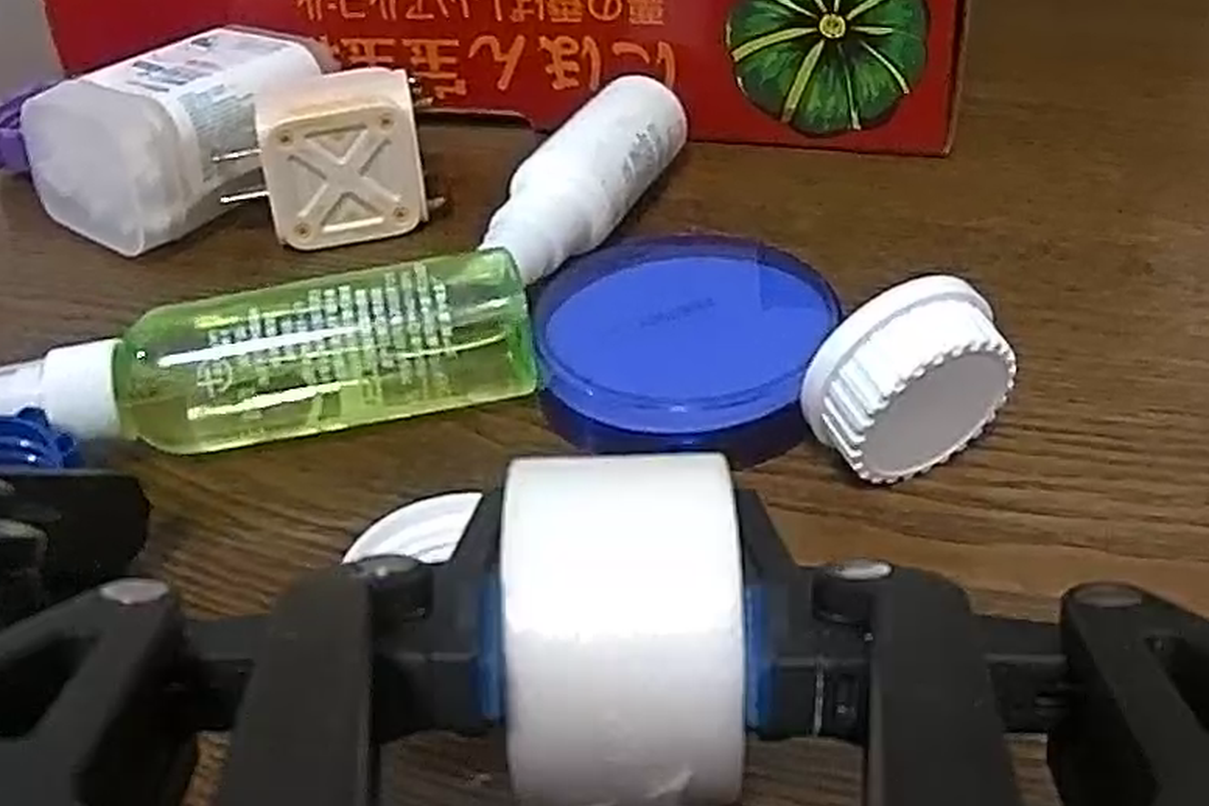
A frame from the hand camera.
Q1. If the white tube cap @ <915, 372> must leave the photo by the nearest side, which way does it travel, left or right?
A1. right

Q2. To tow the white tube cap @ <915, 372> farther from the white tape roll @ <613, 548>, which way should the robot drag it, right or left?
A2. right

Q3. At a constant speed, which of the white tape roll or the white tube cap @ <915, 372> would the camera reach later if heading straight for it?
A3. the white tube cap

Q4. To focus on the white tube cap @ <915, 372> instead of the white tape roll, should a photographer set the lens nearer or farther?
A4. farther

